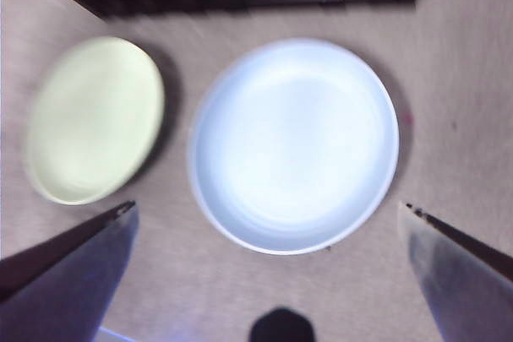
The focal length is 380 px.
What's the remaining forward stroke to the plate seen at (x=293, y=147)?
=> 226 millimeters.
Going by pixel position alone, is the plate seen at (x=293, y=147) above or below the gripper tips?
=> Above.
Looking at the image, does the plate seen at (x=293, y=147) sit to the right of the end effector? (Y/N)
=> Y.
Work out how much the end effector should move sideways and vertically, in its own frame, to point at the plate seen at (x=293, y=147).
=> 17 millimeters to the right, 70 millimeters down.
